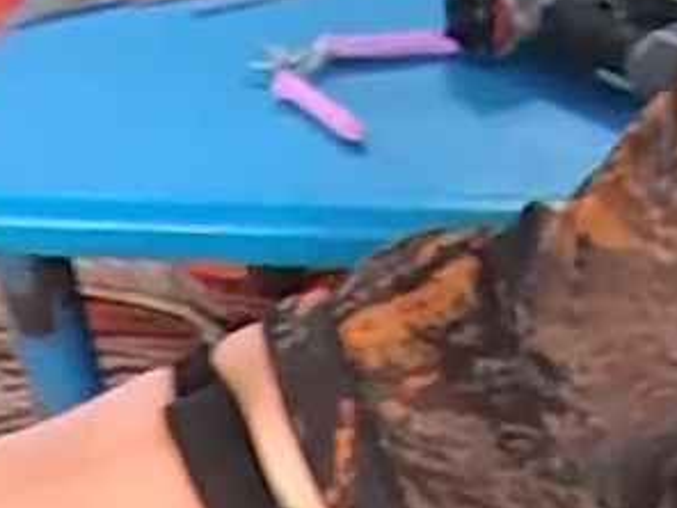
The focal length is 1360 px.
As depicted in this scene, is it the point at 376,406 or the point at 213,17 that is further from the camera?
the point at 213,17

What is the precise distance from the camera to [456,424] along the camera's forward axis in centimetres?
41.0

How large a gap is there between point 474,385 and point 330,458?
0.162 ft

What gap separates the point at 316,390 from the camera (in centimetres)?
41.6

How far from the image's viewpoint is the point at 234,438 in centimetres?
41.3

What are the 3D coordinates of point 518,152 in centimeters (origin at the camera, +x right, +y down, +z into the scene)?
(10.6, -6.0, 80.6)

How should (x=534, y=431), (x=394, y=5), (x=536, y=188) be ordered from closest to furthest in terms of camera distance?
(x=534, y=431) → (x=536, y=188) → (x=394, y=5)

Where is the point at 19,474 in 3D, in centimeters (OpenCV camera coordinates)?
(-9.9, 6.9, 42.1)

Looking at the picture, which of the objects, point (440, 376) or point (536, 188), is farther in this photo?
point (536, 188)

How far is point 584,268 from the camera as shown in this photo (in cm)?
37.8

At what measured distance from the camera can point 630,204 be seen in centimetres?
37.4

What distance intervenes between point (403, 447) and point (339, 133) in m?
0.447

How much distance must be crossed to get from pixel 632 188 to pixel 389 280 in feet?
0.291

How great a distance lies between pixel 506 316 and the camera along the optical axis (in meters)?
0.408

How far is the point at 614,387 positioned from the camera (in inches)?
14.81

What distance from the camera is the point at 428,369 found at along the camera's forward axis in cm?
41.5

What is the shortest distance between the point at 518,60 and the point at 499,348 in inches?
19.67

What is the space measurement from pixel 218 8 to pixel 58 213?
0.247 m

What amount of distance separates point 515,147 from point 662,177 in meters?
0.443

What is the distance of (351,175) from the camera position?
0.800 m

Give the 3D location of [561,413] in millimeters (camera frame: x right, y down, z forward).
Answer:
(63, 45, 381)

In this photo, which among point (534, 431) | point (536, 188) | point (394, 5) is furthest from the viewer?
point (394, 5)

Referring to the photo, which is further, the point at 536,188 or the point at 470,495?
the point at 536,188
